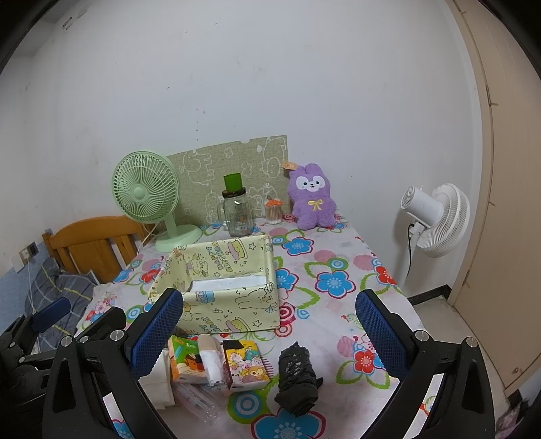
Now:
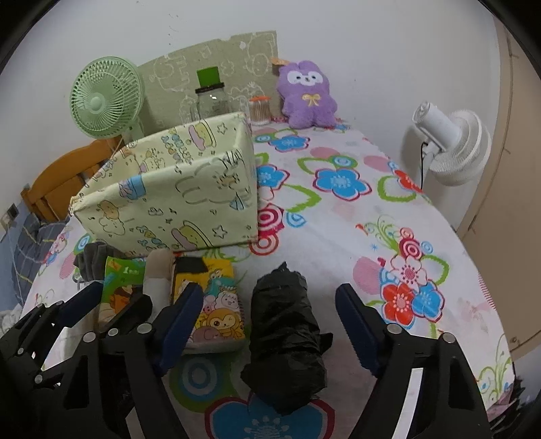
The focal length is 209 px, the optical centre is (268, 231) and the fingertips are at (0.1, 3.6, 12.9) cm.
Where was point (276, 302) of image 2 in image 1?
[293, 363]
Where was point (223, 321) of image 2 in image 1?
[257, 372]
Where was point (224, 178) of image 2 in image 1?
[264, 298]
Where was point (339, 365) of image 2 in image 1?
[326, 395]
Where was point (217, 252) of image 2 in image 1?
[253, 334]
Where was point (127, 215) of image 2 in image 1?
[196, 311]
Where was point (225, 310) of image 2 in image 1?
[257, 366]
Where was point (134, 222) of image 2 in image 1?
[201, 315]
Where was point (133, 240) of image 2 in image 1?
[196, 324]
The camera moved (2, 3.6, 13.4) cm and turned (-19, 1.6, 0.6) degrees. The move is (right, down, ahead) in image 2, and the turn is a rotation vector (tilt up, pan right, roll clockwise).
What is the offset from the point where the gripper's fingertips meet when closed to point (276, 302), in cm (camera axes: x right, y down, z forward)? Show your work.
Match in image 1: (293, 363)
Lens distortion: too large to triangulate
Depth: about 12.8 cm
Right of the camera: about 0.5 cm
Down from the camera: about 4.6 cm
Offset = (right, down, depth) - fingertips = (0.5, 4.6, 12.8) - (0.1, 3.6, 12.9) = (0.4, 1.0, -0.1) cm
Between the fingers? yes
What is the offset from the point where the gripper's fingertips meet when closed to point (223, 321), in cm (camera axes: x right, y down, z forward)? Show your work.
Match in image 1: (257, 372)
Lens distortion: too large to triangulate
Depth: about 12.8 cm
Right of the camera: about -3.0 cm
Down from the camera: about 6.1 cm
Offset = (right, down, depth) - fingertips = (-3.0, 6.1, 12.8) - (0.1, 3.6, 12.9) = (-3.1, 2.5, -0.1) cm
Between the fingers? no
